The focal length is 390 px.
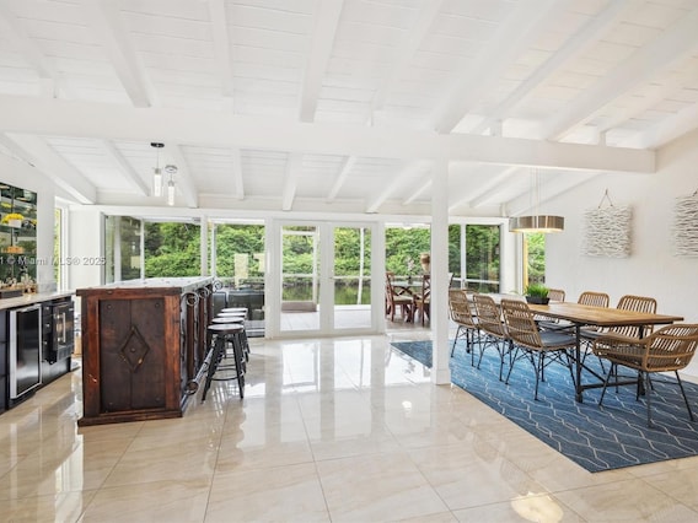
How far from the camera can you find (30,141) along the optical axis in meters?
4.17

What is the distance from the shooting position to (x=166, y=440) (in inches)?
109

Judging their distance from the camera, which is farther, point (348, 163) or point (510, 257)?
point (510, 257)

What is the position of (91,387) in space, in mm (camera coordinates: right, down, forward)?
(-2034, 994, 3048)

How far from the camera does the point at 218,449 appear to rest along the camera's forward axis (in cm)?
263

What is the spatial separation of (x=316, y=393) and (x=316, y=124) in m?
2.60

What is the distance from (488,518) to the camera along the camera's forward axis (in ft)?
6.45

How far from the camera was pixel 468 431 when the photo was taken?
297cm

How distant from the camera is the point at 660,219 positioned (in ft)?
16.2

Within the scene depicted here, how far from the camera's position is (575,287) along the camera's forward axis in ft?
20.7

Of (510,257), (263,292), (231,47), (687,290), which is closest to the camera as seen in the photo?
(231,47)

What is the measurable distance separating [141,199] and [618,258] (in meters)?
7.01

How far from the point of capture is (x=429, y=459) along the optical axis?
2.53 metres

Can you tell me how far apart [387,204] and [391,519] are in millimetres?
5455

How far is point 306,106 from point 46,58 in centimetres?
214

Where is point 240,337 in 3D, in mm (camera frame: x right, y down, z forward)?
(-1263, 876, 4512)

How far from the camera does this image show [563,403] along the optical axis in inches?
140

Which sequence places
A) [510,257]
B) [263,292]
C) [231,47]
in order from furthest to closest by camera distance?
1. [510,257]
2. [263,292]
3. [231,47]

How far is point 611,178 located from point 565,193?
0.86 meters

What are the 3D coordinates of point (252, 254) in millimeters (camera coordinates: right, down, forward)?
(-1619, -115, 6525)

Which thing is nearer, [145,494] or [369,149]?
[145,494]

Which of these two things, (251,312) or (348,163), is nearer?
(348,163)

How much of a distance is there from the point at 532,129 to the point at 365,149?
224cm
